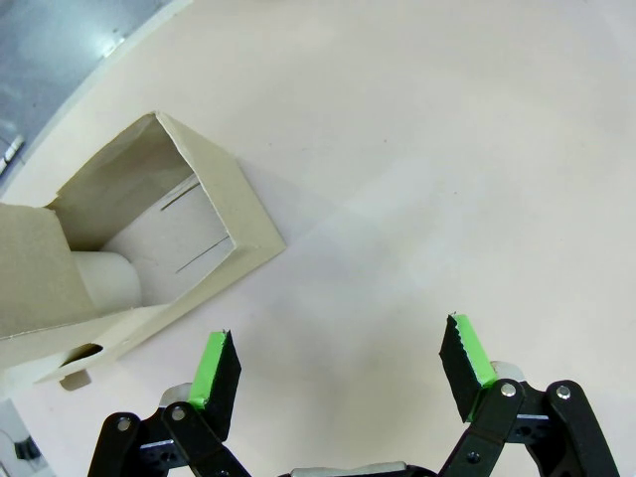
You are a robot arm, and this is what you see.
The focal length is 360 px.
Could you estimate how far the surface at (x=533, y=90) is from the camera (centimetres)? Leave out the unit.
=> 22.2
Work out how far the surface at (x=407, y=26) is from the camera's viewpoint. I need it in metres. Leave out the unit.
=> 0.239
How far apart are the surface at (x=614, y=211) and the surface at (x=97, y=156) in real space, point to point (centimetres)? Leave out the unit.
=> 34.9
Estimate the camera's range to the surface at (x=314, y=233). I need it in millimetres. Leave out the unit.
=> 240
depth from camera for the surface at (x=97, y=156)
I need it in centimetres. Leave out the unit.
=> 16.6
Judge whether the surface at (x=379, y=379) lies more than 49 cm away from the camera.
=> no
